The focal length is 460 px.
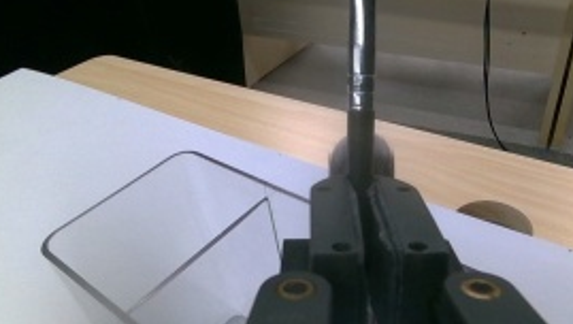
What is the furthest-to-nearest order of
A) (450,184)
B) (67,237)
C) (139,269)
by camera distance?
(450,184) > (139,269) > (67,237)

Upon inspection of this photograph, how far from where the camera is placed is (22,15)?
875 mm

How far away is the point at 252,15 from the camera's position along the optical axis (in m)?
1.74

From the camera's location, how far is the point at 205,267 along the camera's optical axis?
0.471 ft

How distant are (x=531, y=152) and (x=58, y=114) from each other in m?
1.34

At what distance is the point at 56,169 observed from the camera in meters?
0.38

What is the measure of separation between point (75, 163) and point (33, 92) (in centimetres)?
17.7

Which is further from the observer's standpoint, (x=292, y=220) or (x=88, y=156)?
(x=88, y=156)

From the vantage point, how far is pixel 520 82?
1.31 meters

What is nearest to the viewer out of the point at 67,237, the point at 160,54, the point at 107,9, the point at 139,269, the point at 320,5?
the point at 67,237

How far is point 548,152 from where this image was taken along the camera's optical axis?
4.501 feet

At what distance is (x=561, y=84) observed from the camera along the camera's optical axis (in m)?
1.24

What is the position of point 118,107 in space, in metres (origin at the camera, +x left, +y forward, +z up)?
(0.156, 0.448, 0.050)

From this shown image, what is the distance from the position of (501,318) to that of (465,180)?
28.4 centimetres

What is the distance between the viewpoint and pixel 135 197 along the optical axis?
0.17 m

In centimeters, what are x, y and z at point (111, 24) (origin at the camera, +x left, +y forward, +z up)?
(37.1, 103.2, 29.2)

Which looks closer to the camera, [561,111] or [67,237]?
[67,237]

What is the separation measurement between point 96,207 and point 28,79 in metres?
0.45

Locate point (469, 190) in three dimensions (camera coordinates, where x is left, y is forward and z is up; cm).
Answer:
(-12.9, 31.6, -2.0)

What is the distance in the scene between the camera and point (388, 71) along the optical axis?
1656 millimetres

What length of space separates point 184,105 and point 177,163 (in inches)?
12.79

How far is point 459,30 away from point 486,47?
0.319 ft

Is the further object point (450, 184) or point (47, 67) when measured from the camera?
point (47, 67)
